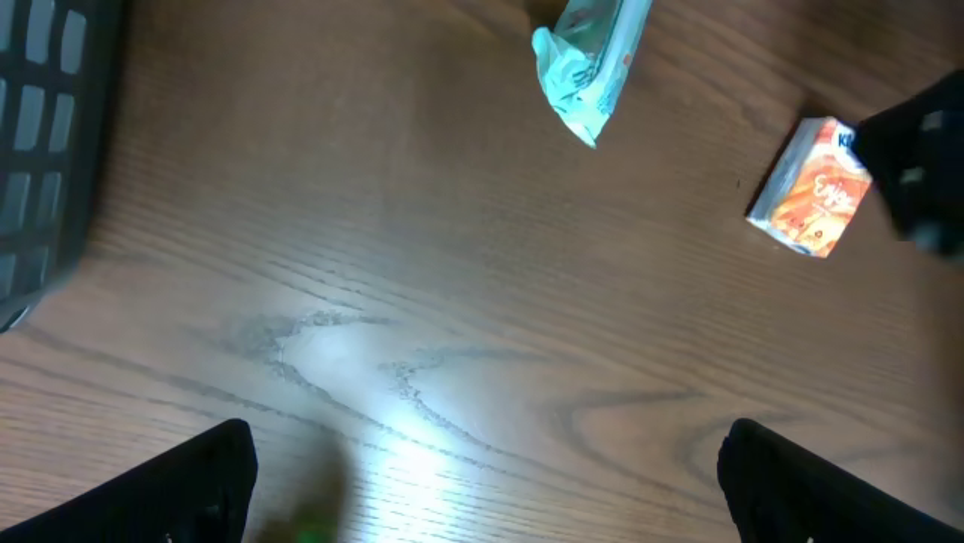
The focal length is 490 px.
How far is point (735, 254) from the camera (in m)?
0.33
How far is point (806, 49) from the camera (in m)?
0.31
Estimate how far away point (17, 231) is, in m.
0.21
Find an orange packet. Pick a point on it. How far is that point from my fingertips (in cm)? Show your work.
Where the fingertips would meet: at (482, 446), depth: about 9.5 cm
Orange packet: at (818, 183), depth: about 30.1 cm
Ahead = object depth - fingertip depth = 30.1 - 9.5 = 20.6 cm
Right of the fingertips: about 20.7 cm
Down from the fingertips: about -8.9 cm
Distance = sqrt(ahead^2 + right^2 + down^2) = sqrt(20.6^2 + 20.7^2 + (-8.9)^2) = 30.5 cm
